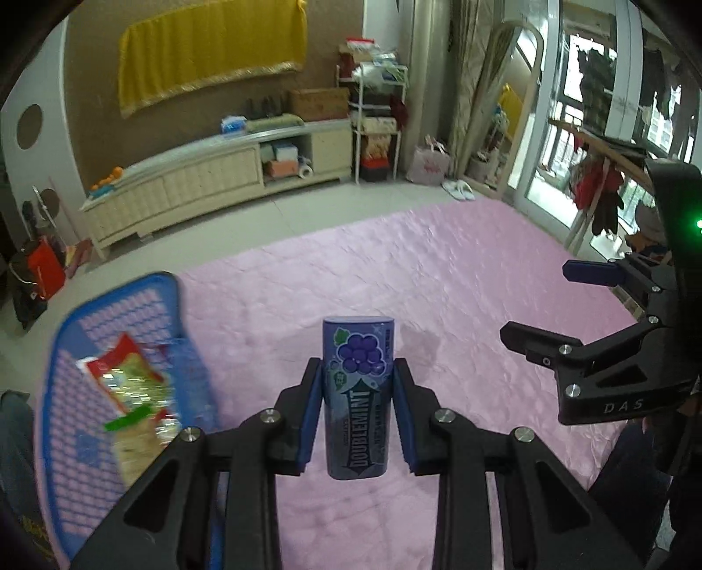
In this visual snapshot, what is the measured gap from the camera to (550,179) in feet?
6.969

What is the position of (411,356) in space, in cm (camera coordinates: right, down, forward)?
(6.7, 7.4, 30.9)

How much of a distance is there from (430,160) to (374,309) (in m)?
1.496

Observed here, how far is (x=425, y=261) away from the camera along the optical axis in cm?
43.2

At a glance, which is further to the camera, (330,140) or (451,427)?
(330,140)

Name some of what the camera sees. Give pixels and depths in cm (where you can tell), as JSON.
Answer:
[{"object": "purple Doublemint gum bottle", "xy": [359, 394], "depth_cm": 10.3}, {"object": "pink quilted mat", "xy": [439, 285], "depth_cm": 39.6}, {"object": "blue mesh basket", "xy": [70, 438]}]

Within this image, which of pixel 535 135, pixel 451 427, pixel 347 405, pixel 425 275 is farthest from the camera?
pixel 535 135

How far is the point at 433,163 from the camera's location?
4.979ft

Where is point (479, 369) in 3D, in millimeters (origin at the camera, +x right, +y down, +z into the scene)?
(153, 94, 298)

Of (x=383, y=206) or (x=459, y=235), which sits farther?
(x=383, y=206)

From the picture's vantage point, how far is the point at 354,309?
35.6cm

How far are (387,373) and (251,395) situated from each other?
21.6 cm

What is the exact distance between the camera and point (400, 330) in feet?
1.103

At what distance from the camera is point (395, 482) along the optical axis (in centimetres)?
20.8

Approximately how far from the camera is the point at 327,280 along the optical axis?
1.282 ft

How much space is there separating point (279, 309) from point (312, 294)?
0.166ft

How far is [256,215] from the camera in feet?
4.184

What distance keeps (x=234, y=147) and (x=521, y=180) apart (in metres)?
1.725
